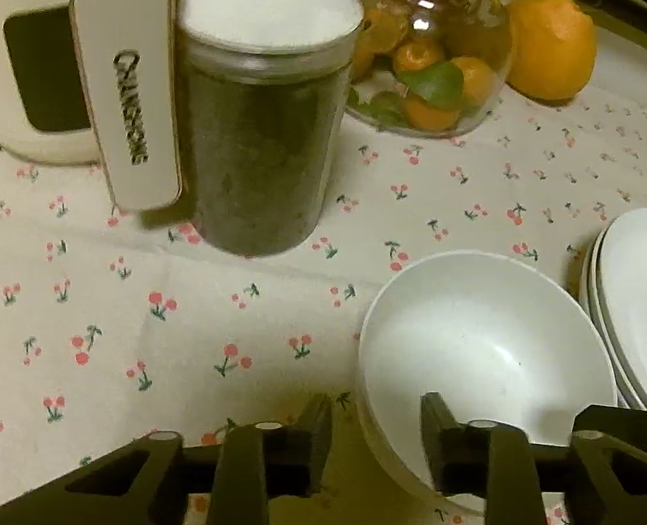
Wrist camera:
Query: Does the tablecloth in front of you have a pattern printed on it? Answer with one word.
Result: Yes
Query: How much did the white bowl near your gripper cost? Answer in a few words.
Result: Can't tell from the photo.
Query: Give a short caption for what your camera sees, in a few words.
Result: White bowl on a cherry-print tablecloth
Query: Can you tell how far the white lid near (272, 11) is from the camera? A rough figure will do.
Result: Its depth is about 0.16 m.
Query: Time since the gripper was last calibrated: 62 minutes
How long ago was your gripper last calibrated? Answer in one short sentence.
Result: My gripper was last calibrated 62 minutes ago.
